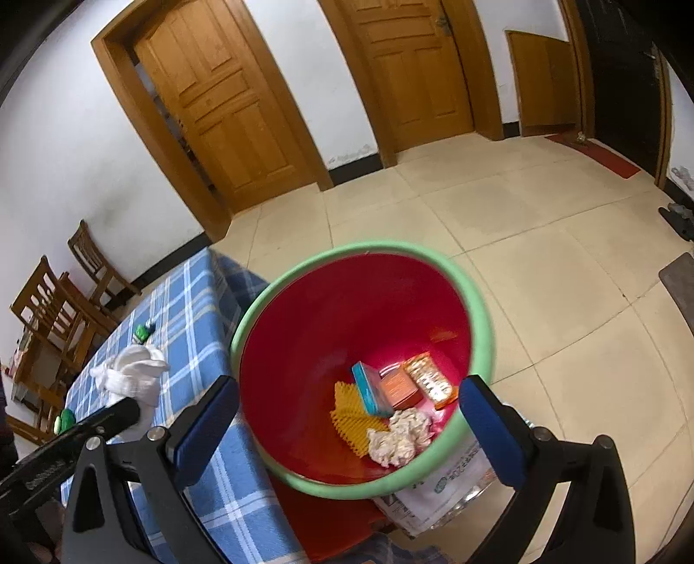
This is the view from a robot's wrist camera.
[INFO] estimated depth of point (217, 241) (meters): 1.80
[INFO] depth reading for point (197, 211) (meters): 1.59
[INFO] point (402, 496) to point (250, 104) dist (meters): 2.03
[INFO] point (189, 104) depth (from camera) (meters): 1.24
[INFO] distance point (332, 404) to point (197, 211) (meters): 1.78
